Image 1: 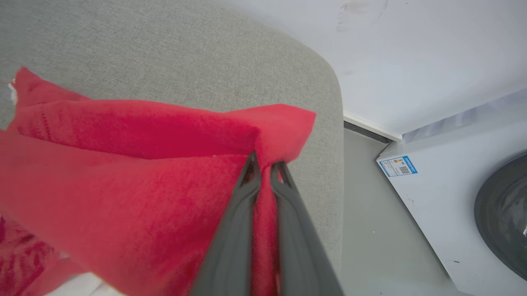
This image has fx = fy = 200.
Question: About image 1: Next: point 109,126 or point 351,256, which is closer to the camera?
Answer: It's point 109,126.

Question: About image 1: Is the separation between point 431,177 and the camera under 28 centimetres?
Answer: No

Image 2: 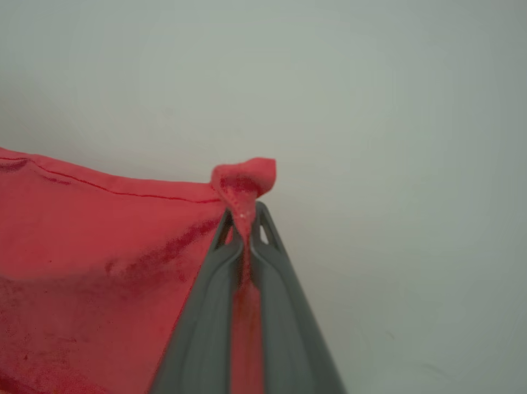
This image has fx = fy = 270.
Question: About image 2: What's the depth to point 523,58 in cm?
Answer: Close to 16.1 centimetres.

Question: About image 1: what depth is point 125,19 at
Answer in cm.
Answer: Approximately 21.4 centimetres.

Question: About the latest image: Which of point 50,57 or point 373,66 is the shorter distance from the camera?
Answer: Point 373,66 is nearer the lens.

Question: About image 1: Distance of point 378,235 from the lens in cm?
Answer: Roughly 78.0 centimetres.

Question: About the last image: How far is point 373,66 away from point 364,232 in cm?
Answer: It comes to 12.7 centimetres.

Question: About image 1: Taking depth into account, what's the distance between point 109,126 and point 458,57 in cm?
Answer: The distance is about 66.8 centimetres.

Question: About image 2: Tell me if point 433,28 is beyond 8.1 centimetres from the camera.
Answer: Yes

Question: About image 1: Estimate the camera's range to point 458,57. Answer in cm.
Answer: It's roughly 44.0 centimetres from the lens.

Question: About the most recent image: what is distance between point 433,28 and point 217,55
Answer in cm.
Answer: 14.1 centimetres or so.

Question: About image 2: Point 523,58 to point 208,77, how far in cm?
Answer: approx 20.3 centimetres

